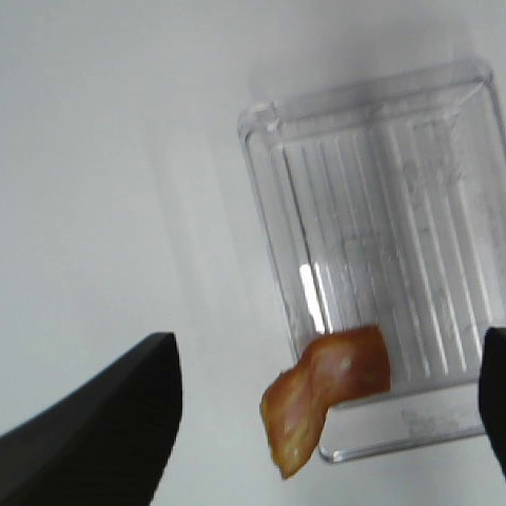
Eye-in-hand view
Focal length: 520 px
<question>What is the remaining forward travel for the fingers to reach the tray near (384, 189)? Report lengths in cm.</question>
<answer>20.0</answer>
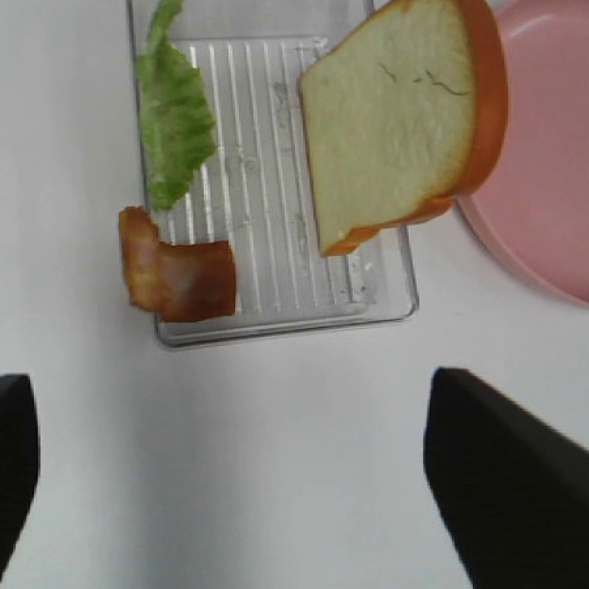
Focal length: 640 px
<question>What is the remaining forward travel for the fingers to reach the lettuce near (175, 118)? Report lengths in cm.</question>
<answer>26.7</answer>
